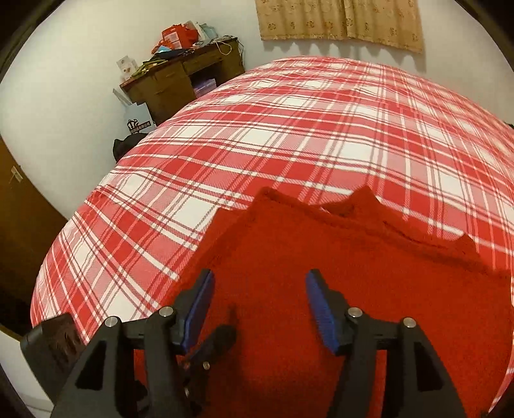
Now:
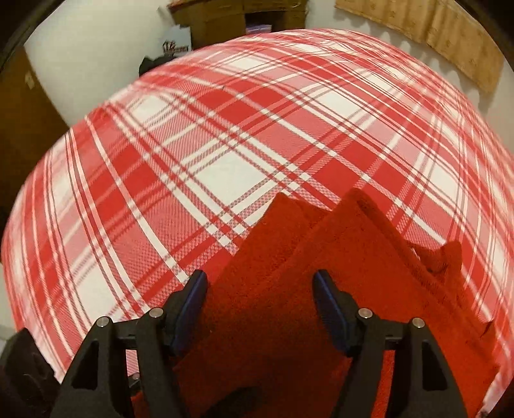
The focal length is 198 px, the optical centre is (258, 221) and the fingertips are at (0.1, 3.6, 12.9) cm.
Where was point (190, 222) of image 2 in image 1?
[174, 245]
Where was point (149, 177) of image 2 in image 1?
[144, 228]
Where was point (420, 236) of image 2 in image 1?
[332, 198]
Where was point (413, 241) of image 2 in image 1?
[326, 203]
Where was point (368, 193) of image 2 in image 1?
[281, 189]
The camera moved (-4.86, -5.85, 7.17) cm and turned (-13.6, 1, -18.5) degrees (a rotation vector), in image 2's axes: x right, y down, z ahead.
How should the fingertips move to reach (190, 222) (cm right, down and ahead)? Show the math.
In image 1: (174, 245)
Lens distortion: small
Without the rotation = (174, 245) rotated by (13.6, -1, 18.5) degrees = (173, 169)
Shift in y = 169 − 222 = -53 px
Pixels from centre = 169 − 221 = -52 px
Depth = (focal length × move down − pixels from centre × move ahead) / shift = (198 × (-5.85) − (-52) × 7.17) / (-53) = (-1158.3 − (-372.84)) / (-53) = -785.46 / (-53) = 14.8 cm
Right of the camera ≈ -5.4 cm
Down from the camera ≈ 0.1 cm
Offset = (right, down, depth) − fingertips = (-5.4, 0.1, 14.8) − (0.1, 3.6, 12.9) = (-5.5, -3.5, 1.9) cm
Between the fingers? no
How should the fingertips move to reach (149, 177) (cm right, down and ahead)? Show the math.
In image 1: (144, 228)
Lens distortion: large, but it has little effect on this depth
Without the rotation = (144, 228) rotated by (13.6, -1, 18.5) degrees = (146, 141)
Shift in y = 141 − 177 = -36 px
Pixels from centre = 141 − 221 = -80 px
Depth = (focal length × move down − pixels from centre × move ahead) / shift = (198 × (-5.85) − (-80) × 7.17) / (-36) = (-1158.3 − (-573.6)) / (-36) = -584.7 / (-36) = 16.2 cm
Right of the camera ≈ -10.2 cm
Down from the camera ≈ -4.1 cm
Offset = (right, down, depth) − fingertips = (-10.2, -4.1, 16.2) − (0.1, 3.6, 12.9) = (-10.3, -7.7, 3.3) cm
Between the fingers? no
